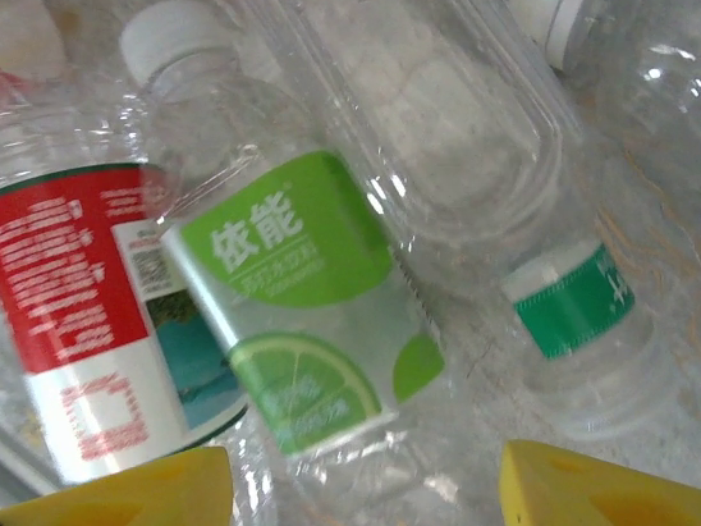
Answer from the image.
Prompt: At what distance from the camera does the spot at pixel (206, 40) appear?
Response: Its depth is about 15.7 centimeters.

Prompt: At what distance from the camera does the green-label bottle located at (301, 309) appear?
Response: Its depth is about 13.5 centimeters.

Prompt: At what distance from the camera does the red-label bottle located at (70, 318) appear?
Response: Its depth is about 14.4 centimeters.

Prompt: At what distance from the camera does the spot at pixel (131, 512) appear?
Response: Its depth is about 6.9 centimeters.

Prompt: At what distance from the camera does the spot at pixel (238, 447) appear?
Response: Its depth is about 20.5 centimeters.

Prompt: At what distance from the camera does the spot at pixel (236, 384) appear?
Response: Its depth is about 17.6 centimeters.

